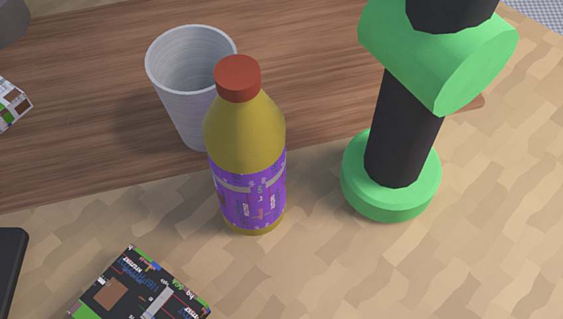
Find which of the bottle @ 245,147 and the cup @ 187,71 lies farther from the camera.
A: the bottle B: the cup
B
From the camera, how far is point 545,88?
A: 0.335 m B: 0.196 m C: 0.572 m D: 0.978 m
C
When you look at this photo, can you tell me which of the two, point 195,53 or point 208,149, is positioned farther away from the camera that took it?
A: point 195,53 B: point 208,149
A
